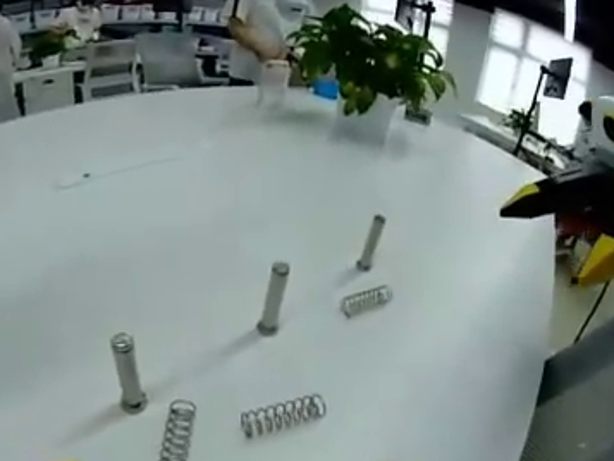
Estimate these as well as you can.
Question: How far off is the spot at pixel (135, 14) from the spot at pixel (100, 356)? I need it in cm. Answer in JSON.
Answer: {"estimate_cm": 582}

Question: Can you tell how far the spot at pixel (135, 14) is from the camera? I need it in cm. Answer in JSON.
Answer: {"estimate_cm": 435}

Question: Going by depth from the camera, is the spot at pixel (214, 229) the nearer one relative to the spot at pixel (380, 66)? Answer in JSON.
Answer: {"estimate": true}

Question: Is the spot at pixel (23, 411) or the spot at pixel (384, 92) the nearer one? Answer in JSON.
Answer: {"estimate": "spot at pixel (23, 411)"}

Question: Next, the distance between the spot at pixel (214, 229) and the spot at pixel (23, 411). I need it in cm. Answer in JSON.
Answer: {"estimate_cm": 26}

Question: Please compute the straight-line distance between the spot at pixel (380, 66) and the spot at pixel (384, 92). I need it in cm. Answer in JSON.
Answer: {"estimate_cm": 7}

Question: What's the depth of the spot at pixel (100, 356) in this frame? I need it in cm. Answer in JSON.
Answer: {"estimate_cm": 21}

